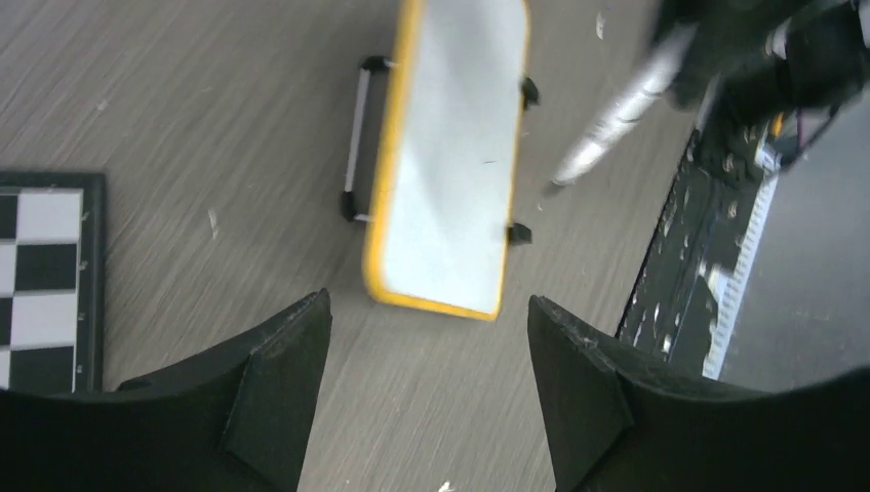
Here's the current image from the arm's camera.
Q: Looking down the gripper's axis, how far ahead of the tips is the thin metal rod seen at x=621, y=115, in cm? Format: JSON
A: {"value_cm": 6.6}
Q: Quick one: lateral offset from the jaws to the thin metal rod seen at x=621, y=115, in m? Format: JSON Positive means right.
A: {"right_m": 0.074}
